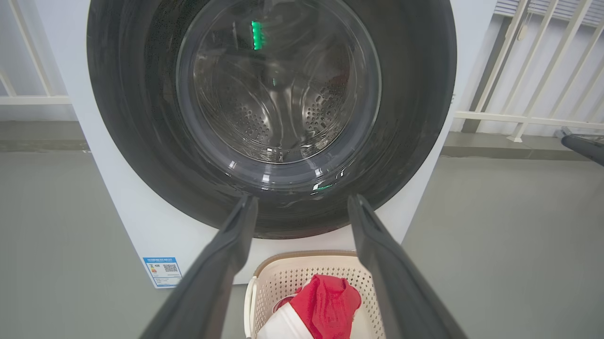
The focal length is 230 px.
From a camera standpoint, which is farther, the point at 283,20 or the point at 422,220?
the point at 422,220

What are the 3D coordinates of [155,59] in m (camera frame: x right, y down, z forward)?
(-0.177, -0.125, 0.268)

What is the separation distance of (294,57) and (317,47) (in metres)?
0.036

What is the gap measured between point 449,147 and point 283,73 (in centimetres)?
120.1

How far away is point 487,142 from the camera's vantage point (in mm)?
1290

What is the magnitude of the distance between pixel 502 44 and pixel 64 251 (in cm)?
197.4

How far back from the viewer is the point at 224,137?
37.9 cm

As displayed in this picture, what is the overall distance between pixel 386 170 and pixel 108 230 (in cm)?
77.1

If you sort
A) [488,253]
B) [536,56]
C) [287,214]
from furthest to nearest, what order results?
1. [536,56]
2. [488,253]
3. [287,214]

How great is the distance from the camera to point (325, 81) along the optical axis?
1.146ft

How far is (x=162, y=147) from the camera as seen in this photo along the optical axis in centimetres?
31.3

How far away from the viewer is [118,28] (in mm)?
235

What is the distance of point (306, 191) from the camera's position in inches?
15.58

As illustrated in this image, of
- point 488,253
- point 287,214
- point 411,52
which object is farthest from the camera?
point 488,253

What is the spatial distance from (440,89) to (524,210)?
0.880m

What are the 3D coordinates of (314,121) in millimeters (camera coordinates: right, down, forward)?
(19, -70, 384)

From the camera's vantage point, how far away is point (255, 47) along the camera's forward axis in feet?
1.031

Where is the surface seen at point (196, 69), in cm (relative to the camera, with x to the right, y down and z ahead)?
(-14.7, -12.9, 31.2)

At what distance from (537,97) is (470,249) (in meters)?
1.205

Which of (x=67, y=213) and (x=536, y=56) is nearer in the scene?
(x=67, y=213)

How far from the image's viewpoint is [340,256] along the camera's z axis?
495mm

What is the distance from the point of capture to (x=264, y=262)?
0.460 meters
